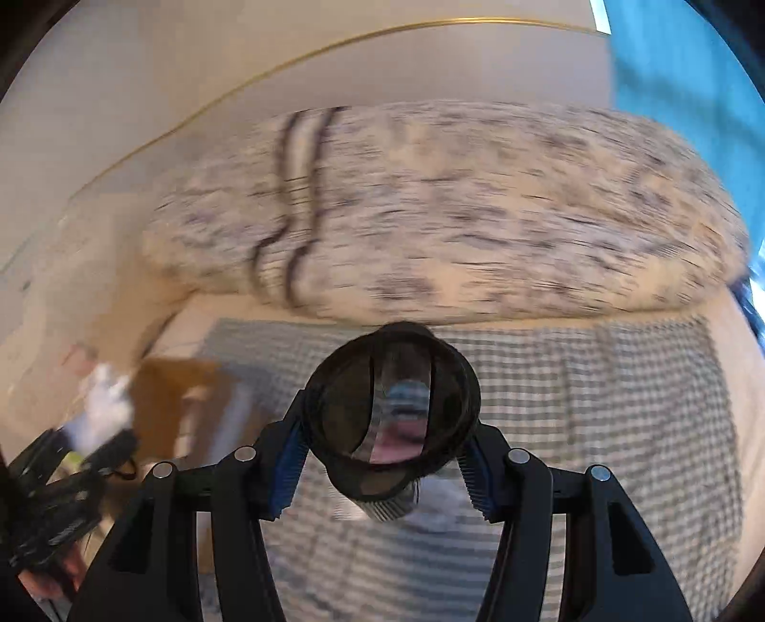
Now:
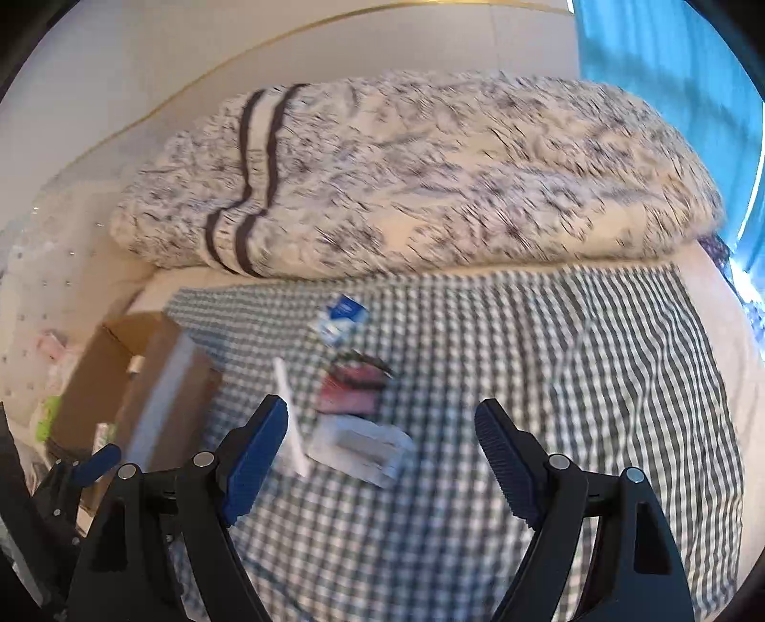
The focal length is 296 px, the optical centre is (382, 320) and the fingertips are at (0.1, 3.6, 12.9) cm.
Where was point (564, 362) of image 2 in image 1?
[595, 420]
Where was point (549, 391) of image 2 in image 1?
[579, 448]
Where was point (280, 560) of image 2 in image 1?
[333, 593]
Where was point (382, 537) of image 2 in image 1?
[430, 573]
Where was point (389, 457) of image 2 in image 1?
[440, 507]
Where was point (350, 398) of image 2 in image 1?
[405, 451]
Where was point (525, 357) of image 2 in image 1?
[560, 416]
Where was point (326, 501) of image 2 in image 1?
[378, 542]
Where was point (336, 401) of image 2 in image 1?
[390, 454]
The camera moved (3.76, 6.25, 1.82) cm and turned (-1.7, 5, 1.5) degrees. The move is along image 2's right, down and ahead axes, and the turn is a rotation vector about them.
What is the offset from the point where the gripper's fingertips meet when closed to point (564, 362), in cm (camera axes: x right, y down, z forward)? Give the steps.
Match in image 1: (595, 420)
Lens distortion: too large to triangulate
Estimated depth ≈ 29.5 cm
Right of the camera ≈ 21.3 cm
Down from the camera ≈ 4.8 cm
From the fingertips = (right, down, depth) - fingertips = (21.3, 4.8, 29.5) - (0.1, 3.6, 12.9) = (21.2, 1.2, 16.6) cm
Between the fingers? no
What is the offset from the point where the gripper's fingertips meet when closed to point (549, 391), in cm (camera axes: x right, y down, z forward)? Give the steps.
Match in image 1: (579, 448)
Lens distortion: too large to triangulate
Estimated depth ≈ 27.8 cm
Right of the camera ≈ 18.2 cm
Down from the camera ≈ 7.6 cm
From the fingertips = (right, down, depth) - fingertips = (18.2, 7.6, 27.8) - (0.1, 3.6, 12.9) = (18.1, 4.0, 14.9) cm
Between the fingers? no
